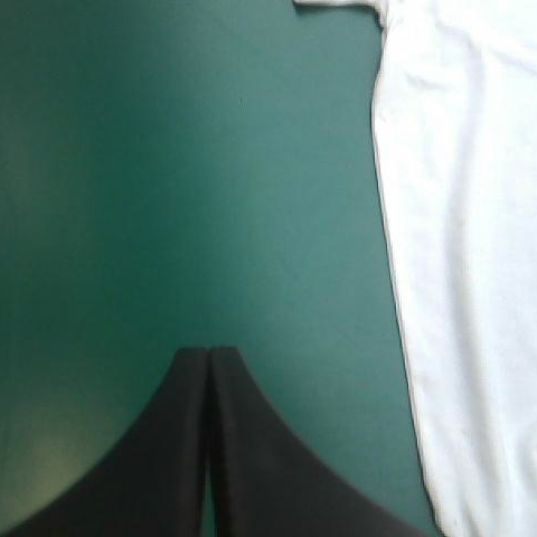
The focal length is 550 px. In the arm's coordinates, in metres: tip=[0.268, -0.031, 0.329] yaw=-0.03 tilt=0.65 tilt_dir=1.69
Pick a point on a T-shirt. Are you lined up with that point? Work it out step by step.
T-shirt: pixel (471, 97)
Going straight down, the gripper lands at: (255, 393)
Offset right in the image ≈ 0.164 m
Offset up in the image ≈ 0.203 m
Image right, in the arm's axes = (cos(yaw), sin(yaw)) = (cos(-0.03), sin(-0.03)) = (1.000, -0.030)
Image up, in the arm's axes = (-sin(yaw), cos(yaw)) = (0.030, 1.000)
Move = offset right × image right + offset up × image up = 0.164 × (1.000, -0.030) + 0.203 × (0.030, 1.000) = (0.170, 0.198) m
New position = tip + move = (0.268, -0.031) + (0.170, 0.198) = (0.438, 0.167) m
Distance to move = √(0.170² + 0.198²) = 0.261 m
Lined up (within 0.02 m)? 0.261 ≥ 0.02, so no
